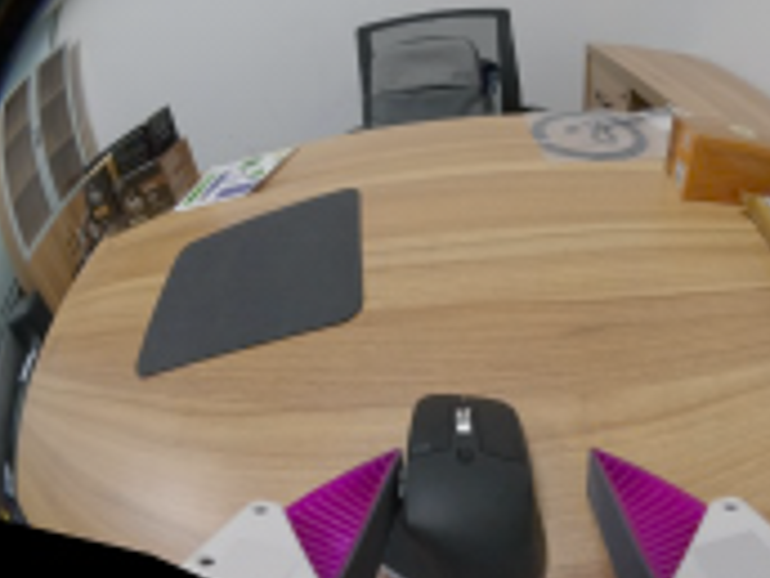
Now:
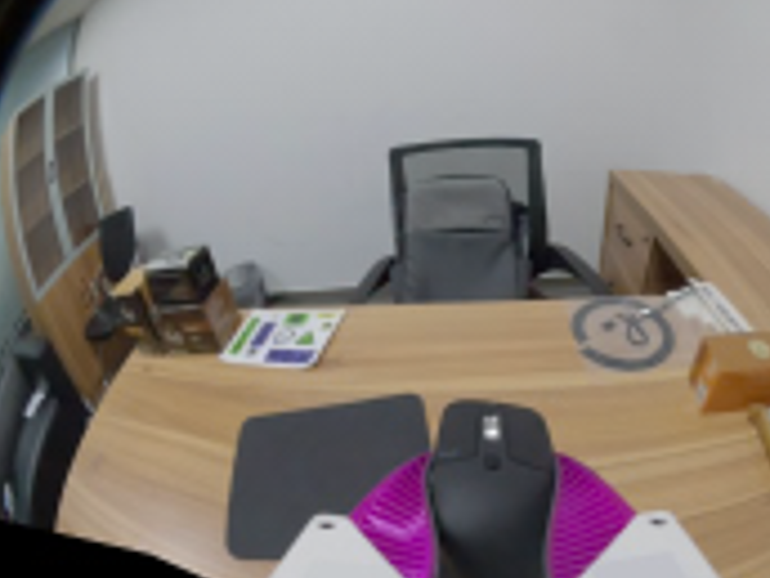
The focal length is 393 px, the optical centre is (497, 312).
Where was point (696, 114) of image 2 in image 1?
[677, 3]
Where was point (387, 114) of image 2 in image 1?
[359, 12]
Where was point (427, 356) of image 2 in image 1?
[373, 161]
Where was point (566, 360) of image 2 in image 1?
[523, 152]
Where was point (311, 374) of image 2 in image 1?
[255, 196]
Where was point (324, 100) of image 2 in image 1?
[297, 8]
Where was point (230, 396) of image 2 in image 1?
[176, 235]
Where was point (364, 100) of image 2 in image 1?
[337, 2]
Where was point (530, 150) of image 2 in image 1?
[499, 18]
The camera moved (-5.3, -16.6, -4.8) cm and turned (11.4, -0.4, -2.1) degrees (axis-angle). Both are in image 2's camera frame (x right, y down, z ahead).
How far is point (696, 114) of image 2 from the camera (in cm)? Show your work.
In image 1: (677, 3)
Lens distortion: too large to triangulate
Depth by eye ≈ 137.4 cm
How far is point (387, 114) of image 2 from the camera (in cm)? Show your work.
In image 1: (359, 12)
Lens distortion: too large to triangulate
Depth by eye ≈ 143.1 cm
